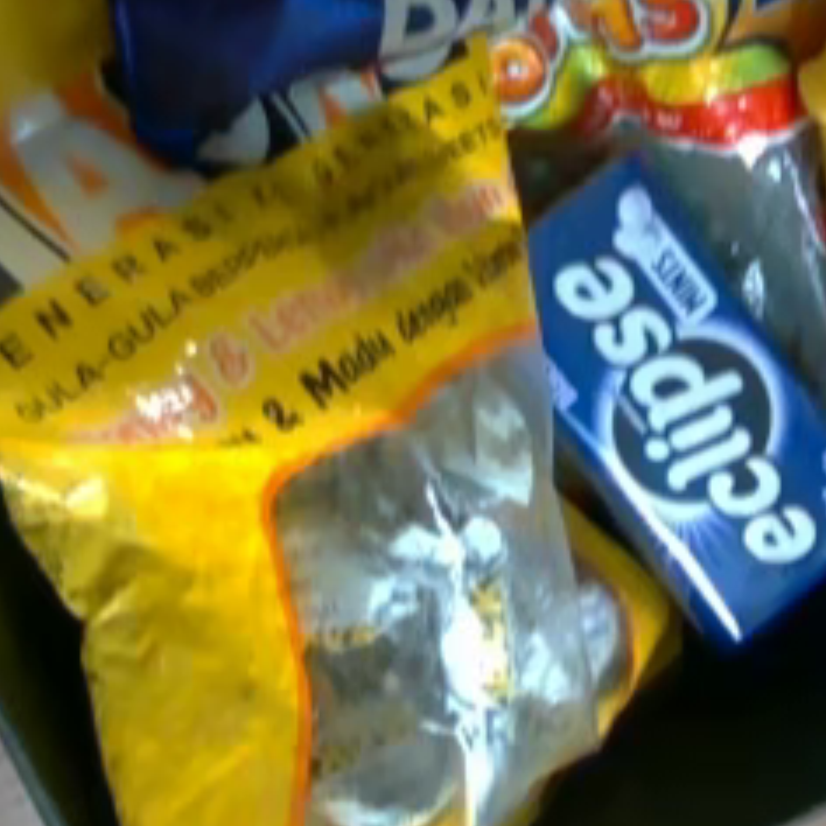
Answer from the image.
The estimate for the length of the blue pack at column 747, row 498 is 2.9 in.
